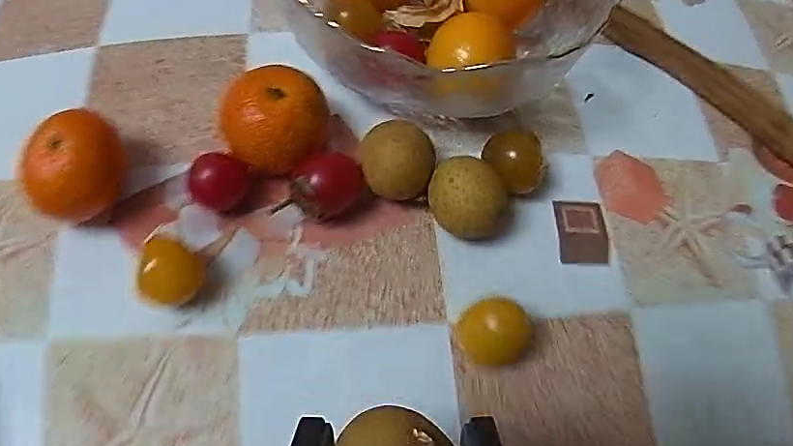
[request] If a gripper meant to grasp the rightmost of the tan fruit at pixel (394, 151) or the red cherry tomato at pixel (217, 177) in the image slipped onto the other one, which did it end up grasping?
[reply] the red cherry tomato
[request] So that the arms' paths don't cross, which object should the right-hand arm in the image handle, the red cherry tomato at pixel (217, 177) or the tan fruit at pixel (394, 151)?
[reply] the tan fruit
